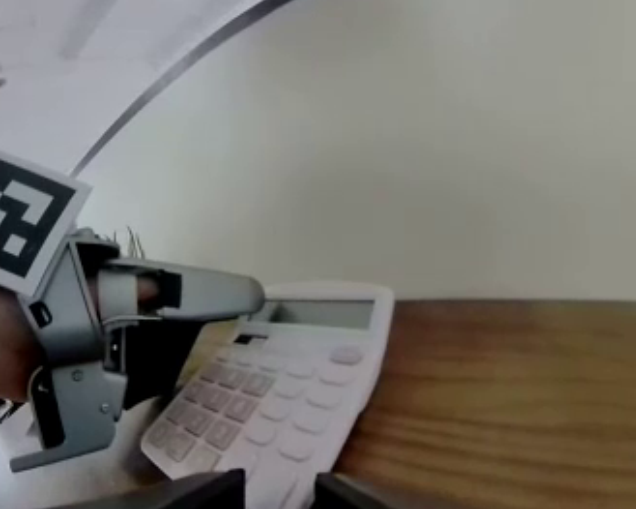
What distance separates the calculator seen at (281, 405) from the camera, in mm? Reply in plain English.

The camera sees the calculator seen at (281, 405) at a depth of 134 mm.

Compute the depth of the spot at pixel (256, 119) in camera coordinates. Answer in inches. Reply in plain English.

Relative to the camera, the spot at pixel (256, 119) sits at a depth of 9.6 in.

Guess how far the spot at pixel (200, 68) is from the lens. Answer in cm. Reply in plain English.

Along the camera's viewing axis, the spot at pixel (200, 68) is 24.3 cm out.

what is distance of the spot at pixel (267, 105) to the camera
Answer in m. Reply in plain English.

From the lens, the spot at pixel (267, 105) is about 0.234 m away.

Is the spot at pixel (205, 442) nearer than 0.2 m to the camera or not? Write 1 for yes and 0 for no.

1

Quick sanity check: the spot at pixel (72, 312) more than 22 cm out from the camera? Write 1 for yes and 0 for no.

0

